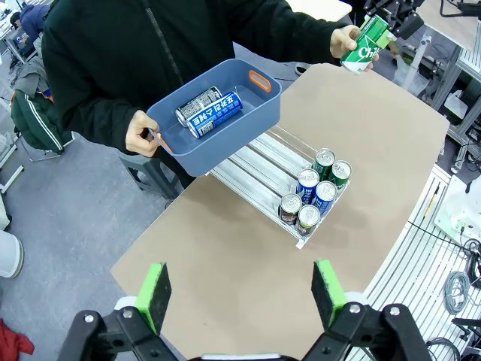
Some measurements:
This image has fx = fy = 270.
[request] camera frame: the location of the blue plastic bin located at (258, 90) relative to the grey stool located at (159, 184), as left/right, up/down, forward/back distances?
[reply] right 55.2 cm, then up 24.6 cm, then back 97.2 cm
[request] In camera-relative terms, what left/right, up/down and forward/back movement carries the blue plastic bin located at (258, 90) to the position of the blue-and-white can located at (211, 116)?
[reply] left 11.0 cm, then down 8.3 cm, then back 5.8 cm
